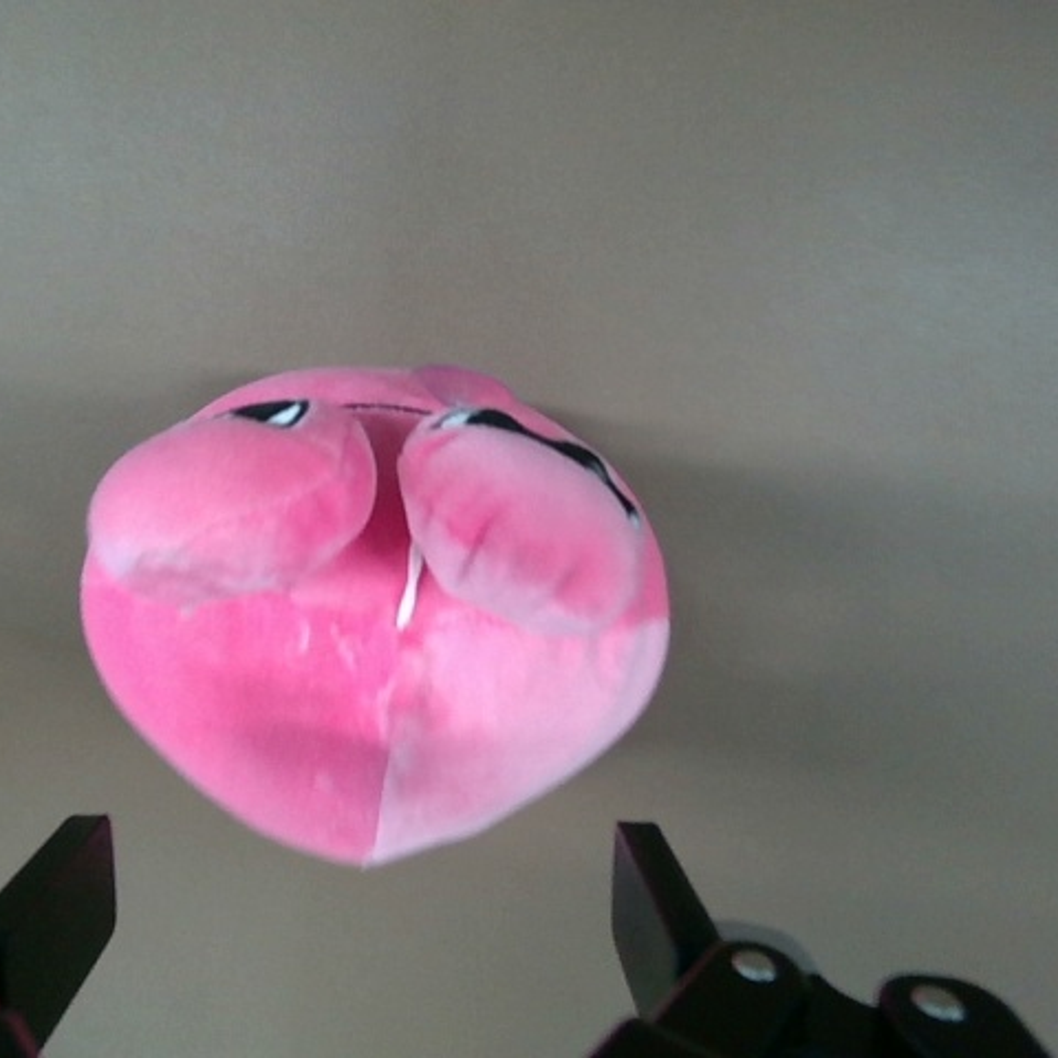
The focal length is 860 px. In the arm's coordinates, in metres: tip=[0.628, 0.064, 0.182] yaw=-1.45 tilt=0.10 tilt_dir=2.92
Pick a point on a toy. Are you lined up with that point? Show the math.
Toy: pixel (375, 600)
Going straight down, the gripper lands at: (387, 748)
Error right in the picture ≈ -0.001 m
Error up in the picture ≈ 0.037 m
Picture right, in the arm's axes = (cos(yaw), sin(yaw)) = (cos(-1.45), sin(-1.45)) = (0.121, -0.993)
Picture up, in the arm's axes = (-sin(yaw), cos(yaw)) = (0.993, 0.121)
Move = error right × picture right + error up × picture up = -0.001 × (0.121, -0.993) + 0.037 × (0.993, 0.121) = (0.037, 0.005) m
Target = tip + move = (0.628, 0.064) + (0.037, 0.005) = (0.665, 0.069) m
Distance to move = √(0.037² + 0.005²) = 0.037 m
Lined up (within 0.02 m)? 0.037 ≥ 0.02, so no
